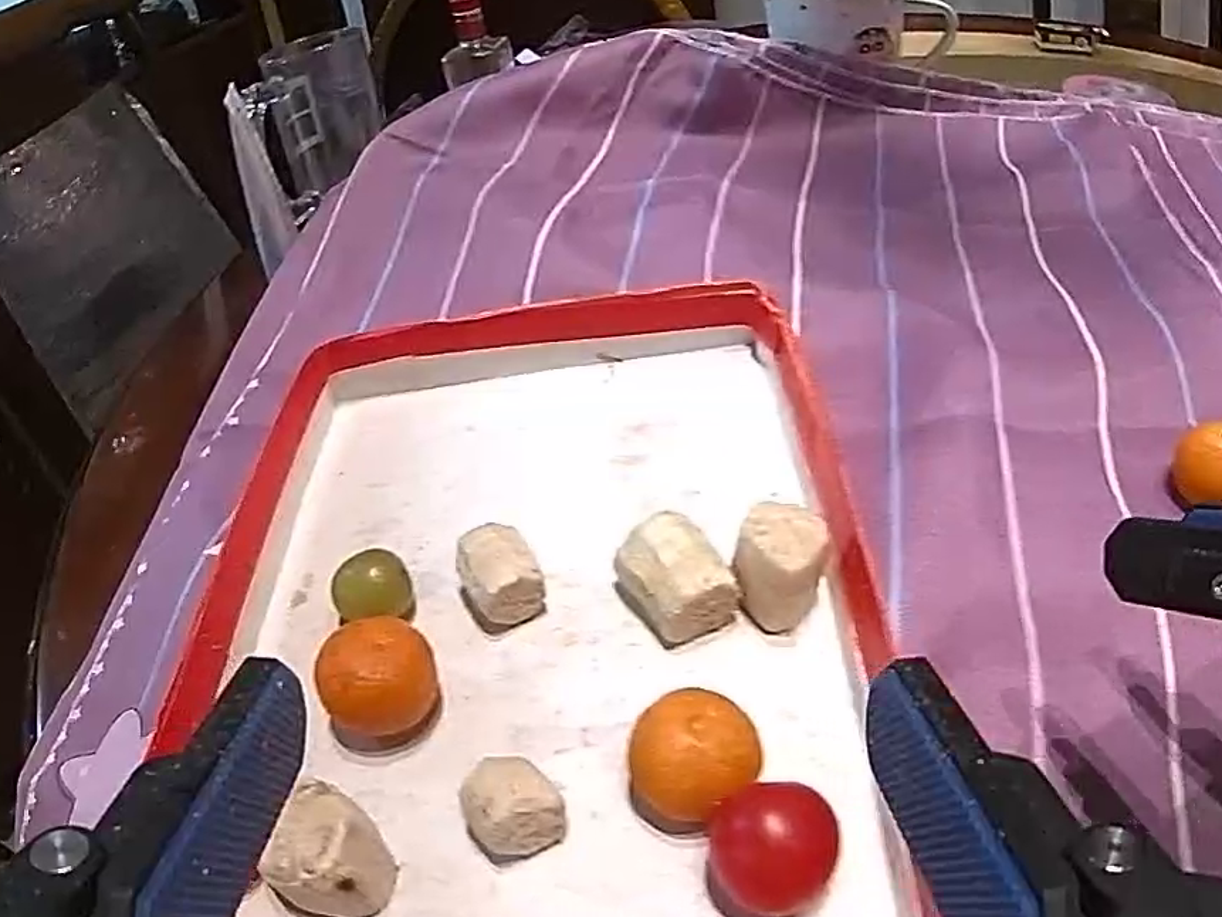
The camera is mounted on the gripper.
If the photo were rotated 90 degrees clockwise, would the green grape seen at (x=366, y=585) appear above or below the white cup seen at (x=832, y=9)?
above

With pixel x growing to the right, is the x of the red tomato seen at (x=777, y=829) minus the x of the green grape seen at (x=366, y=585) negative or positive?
positive

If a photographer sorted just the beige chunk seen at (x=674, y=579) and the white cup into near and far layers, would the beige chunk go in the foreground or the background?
the foreground

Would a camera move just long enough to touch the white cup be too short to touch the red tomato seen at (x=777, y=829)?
no

